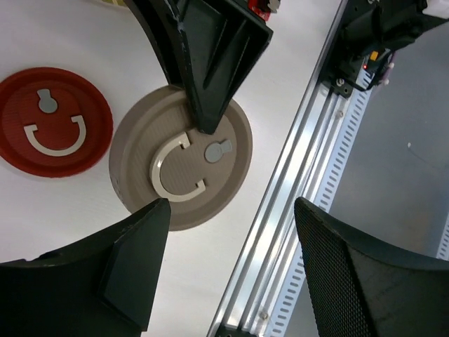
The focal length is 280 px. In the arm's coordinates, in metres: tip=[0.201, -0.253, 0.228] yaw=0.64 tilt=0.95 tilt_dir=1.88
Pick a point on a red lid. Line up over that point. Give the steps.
Red lid: at (57, 128)
Where the gripper would land: (194, 194)
Offset right in the picture ≈ -0.111 m
Offset up in the picture ≈ 0.064 m
Picture right, in the arm's axes = (cos(yaw), sin(yaw)) = (cos(0.64), sin(0.64)) = (0.802, 0.597)
Picture up, in the arm's axes = (-sin(yaw), cos(yaw)) = (-0.597, 0.802)
Move = offset right × picture right + offset up × picture up = -0.111 × (0.802, 0.597) + 0.064 × (-0.597, 0.802) = (-0.127, -0.015) m
New position = tip + move = (0.201, -0.253) + (-0.127, -0.015) = (0.074, -0.268) m
Length of the move = √((-0.127)² + (-0.015)²) = 0.128 m
Lined up to begin with (within 0.02 m)? 0.128 ≥ 0.02, so no
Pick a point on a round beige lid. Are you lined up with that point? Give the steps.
Round beige lid: at (161, 158)
Where the gripper would land: (194, 194)
Offset right in the picture ≈ -0.027 m
Offset up in the picture ≈ 0.027 m
Picture right, in the arm's axes = (cos(yaw), sin(yaw)) = (cos(0.64), sin(0.64)) = (0.802, 0.597)
Picture up, in the arm's axes = (-sin(yaw), cos(yaw)) = (-0.597, 0.802)
Move = offset right × picture right + offset up × picture up = -0.027 × (0.802, 0.597) + 0.027 × (-0.597, 0.802) = (-0.038, 0.006) m
New position = tip + move = (0.201, -0.253) + (-0.038, 0.006) = (0.163, -0.247) m
Length of the move = √((-0.038)² + 0.006²) = 0.038 m
Lined up (within 0.02 m)? 0.038 ≥ 0.02, so no
